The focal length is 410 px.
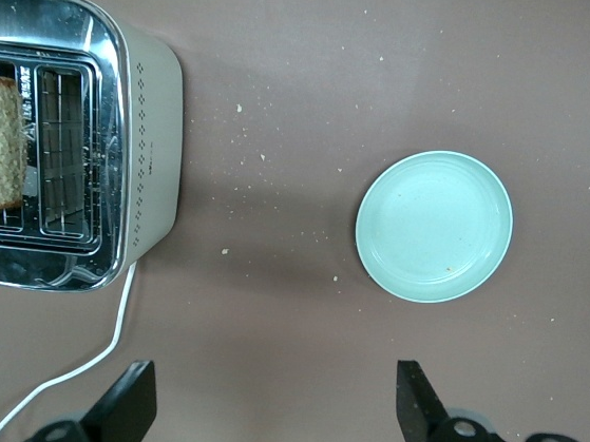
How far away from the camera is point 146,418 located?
14.4cm

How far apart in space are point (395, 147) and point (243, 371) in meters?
0.375

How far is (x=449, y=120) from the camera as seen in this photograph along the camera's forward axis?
19.65 inches

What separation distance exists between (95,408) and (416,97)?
1.555 feet

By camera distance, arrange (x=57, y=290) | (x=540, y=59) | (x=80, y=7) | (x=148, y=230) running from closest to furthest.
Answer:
(x=80, y=7) → (x=57, y=290) → (x=148, y=230) → (x=540, y=59)

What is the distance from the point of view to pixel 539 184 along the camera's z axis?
1.694 feet

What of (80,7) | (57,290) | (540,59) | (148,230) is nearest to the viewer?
(80,7)

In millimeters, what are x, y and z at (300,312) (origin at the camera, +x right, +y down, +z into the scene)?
(7, 126, 564)

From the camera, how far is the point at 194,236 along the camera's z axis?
53.9 centimetres

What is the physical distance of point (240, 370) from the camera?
587 mm

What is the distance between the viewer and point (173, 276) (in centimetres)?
55.3

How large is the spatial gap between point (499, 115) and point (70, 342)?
2.125ft

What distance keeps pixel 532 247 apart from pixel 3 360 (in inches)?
29.45

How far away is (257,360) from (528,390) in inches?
15.69

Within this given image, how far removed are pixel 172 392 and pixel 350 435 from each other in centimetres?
27.1

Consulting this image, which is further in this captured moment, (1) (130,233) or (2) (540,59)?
(2) (540,59)

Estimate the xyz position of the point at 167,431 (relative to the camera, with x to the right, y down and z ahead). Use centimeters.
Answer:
(-19.0, 31.5, 61.4)

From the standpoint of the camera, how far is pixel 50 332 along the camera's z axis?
574 mm

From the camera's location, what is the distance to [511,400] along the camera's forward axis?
23.40 inches

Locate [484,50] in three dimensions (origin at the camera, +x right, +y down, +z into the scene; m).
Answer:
(0.227, -0.205, 0.478)

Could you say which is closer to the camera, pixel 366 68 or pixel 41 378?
pixel 366 68

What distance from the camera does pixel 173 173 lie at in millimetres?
479

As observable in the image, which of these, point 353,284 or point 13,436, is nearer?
point 353,284
